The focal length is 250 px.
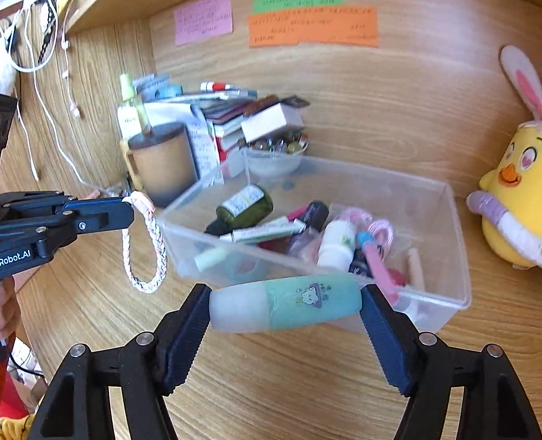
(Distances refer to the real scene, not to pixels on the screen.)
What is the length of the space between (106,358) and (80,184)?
0.475m

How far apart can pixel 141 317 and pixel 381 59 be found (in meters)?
0.434

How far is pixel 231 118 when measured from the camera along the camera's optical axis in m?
0.360

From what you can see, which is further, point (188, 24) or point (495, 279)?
point (188, 24)

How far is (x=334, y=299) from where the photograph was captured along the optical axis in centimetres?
10.7

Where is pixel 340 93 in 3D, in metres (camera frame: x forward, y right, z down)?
(0.335, 0.103, -0.193)

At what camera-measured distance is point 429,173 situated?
32.9 centimetres

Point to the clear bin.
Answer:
[457, 240]

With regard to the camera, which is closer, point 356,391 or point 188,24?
point 356,391

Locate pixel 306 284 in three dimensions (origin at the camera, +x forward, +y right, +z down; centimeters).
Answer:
(11.2, 1.6, 2.9)

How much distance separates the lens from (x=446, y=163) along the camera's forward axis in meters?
0.306

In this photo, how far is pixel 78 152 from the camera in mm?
368

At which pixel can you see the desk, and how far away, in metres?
(289,394), 0.154 metres

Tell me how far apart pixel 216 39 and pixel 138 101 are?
0.181m

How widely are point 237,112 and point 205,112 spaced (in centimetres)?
5.0

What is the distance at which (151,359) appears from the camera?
6.7 cm

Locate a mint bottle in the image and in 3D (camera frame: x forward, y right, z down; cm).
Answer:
(285, 307), at (10.5, 0.6, 3.8)

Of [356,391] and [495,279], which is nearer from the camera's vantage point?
[356,391]

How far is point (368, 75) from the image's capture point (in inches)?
11.69

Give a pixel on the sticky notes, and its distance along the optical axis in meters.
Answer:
[311, 24], 0.284 meters

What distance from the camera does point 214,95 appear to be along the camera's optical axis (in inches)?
12.92
